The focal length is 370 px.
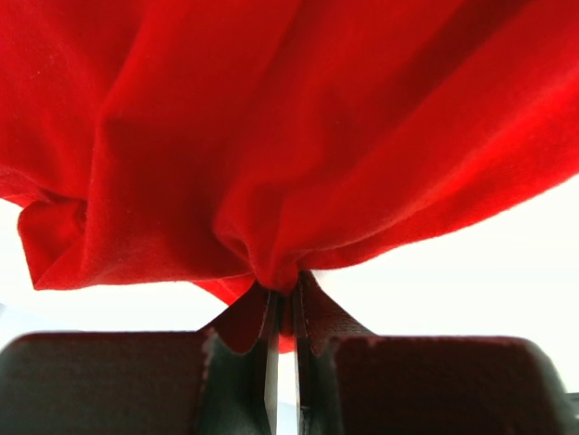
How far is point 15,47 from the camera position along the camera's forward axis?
3.50 inches

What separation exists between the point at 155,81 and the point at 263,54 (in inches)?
0.99

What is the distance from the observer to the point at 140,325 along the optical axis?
0.868 ft

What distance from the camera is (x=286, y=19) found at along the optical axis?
0.237 ft

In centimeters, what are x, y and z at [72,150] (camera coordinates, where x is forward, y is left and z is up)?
(11.3, 6.9, 2.2)

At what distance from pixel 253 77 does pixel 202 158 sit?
28 mm

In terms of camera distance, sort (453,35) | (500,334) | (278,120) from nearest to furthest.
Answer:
1. (453,35)
2. (278,120)
3. (500,334)

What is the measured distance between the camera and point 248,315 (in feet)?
0.280

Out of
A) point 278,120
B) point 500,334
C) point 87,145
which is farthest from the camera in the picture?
point 500,334

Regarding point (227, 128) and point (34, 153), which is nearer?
point (227, 128)

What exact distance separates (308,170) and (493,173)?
1.75 inches

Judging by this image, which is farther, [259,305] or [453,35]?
[259,305]

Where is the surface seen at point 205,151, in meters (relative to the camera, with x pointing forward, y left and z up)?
(0.099, 0.023, 0.018)

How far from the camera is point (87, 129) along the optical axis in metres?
0.106

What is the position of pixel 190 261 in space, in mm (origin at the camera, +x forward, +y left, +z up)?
(120, 33, -14)

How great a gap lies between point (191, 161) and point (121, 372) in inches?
3.04

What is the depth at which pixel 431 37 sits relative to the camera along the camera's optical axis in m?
0.070

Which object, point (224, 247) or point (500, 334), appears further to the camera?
point (500, 334)

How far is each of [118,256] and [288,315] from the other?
57mm

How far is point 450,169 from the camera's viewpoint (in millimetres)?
77

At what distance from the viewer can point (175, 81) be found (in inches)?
3.21

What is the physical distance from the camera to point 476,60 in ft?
0.220

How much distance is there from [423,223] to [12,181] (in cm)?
14.0
